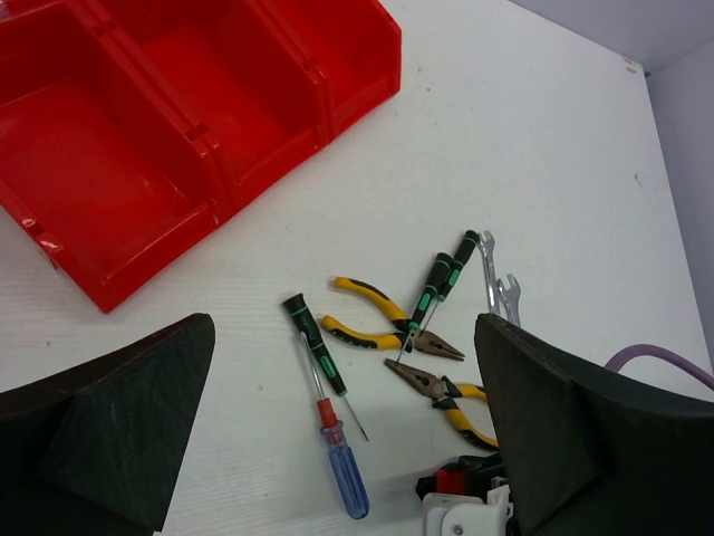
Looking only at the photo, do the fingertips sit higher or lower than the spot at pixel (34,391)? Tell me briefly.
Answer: The fingertips are higher in the photo.
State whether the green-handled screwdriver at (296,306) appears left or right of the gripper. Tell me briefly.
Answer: Pretty sure it's left.
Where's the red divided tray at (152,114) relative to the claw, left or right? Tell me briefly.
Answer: I'm going with left.
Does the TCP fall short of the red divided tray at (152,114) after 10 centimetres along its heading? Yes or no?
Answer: Yes
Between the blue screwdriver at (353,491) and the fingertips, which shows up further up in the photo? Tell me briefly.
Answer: The fingertips are further up in the photo.
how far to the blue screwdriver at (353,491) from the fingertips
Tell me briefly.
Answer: Close to 27.0 centimetres.
